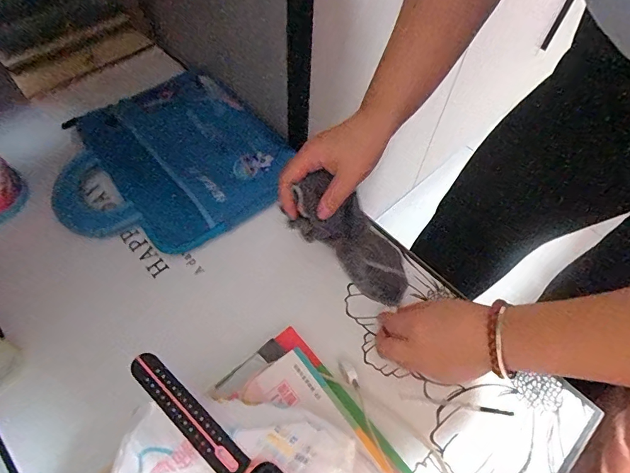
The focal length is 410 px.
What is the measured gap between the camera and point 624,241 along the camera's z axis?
474 mm

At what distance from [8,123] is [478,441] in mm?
667

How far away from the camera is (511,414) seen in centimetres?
40.4

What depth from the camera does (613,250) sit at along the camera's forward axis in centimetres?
48.0

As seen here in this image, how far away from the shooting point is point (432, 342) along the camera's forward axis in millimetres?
379

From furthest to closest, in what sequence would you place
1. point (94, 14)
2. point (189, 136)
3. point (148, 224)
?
point (94, 14)
point (189, 136)
point (148, 224)

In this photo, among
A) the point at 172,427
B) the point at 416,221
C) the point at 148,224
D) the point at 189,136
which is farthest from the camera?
the point at 416,221

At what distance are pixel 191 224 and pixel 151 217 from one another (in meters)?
0.051

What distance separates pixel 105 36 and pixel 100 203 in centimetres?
30.0

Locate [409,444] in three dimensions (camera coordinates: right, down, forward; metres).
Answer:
(0.090, 0.199, 0.390)

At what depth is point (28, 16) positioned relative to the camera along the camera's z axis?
56.1 centimetres

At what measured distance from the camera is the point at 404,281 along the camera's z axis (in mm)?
471

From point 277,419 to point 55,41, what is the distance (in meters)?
0.622

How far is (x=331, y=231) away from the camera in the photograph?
42.9 centimetres

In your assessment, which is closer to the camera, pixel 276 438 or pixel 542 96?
pixel 276 438

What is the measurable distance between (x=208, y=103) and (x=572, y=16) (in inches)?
36.54

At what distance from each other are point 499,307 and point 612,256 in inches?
8.56

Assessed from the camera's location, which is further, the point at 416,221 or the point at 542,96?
the point at 416,221

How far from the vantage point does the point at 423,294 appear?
18.63 inches

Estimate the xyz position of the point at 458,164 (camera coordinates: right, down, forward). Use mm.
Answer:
(419, -209, 1192)

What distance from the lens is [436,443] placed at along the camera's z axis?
1.276 ft

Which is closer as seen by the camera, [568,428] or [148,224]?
[568,428]

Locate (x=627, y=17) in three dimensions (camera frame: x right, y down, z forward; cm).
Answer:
(16.1, -11.2, 21.0)
